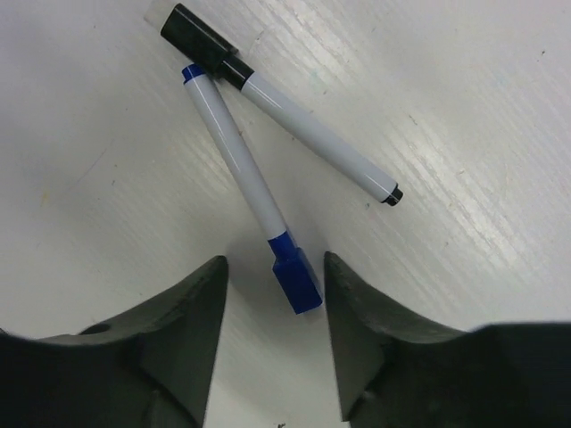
**How far is it from point (448, 188) over to point (143, 241)?
A) 22.4 cm B) 4.4 cm C) 7.6 cm D) 13.1 cm**
D

**How far is it from point (135, 217) over to point (398, 193)?
A) 23.3 cm B) 11.2 cm**
B

**How far is it from point (503, 87) over to point (420, 102)?
A) 4.8 cm B) 2.8 cm C) 1.7 cm D) 8.0 cm**
B

**I'd like the distance from the camera to point (420, 102).
A) 46.1 cm B) 24.2 cm C) 12.7 cm D) 87.7 cm**
C

**Who is nearer to the camera, point (135, 217) or point (508, 109)?
A) point (135, 217) B) point (508, 109)**
B

**If you measured from the camera, would point (503, 87) or point (143, 241) be closer?
A) point (143, 241) B) point (503, 87)**
B

**what is distance of point (398, 193) to the camera
A) 3.6 cm B) 6.9 cm C) 1.9 cm D) 13.3 cm**
D

